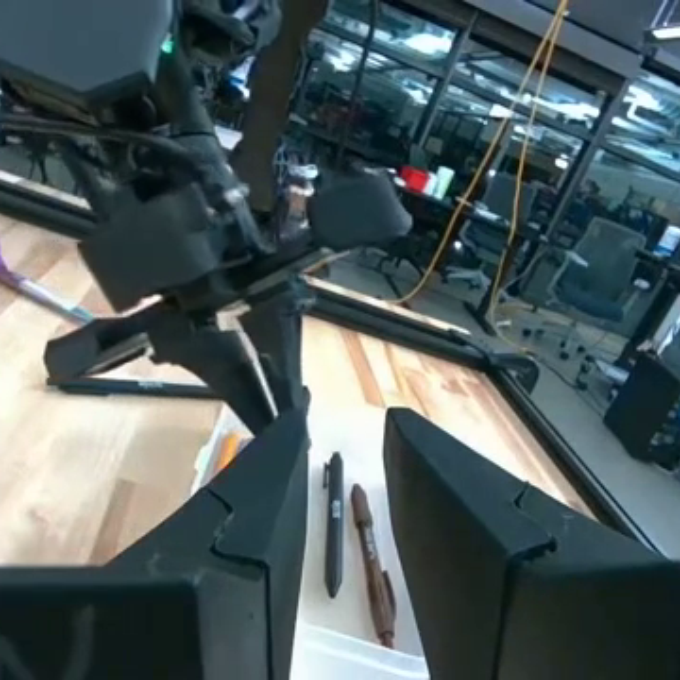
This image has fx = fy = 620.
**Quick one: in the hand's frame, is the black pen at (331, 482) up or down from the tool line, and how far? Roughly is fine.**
20 centimeters down

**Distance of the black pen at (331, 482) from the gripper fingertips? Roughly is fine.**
34 centimeters

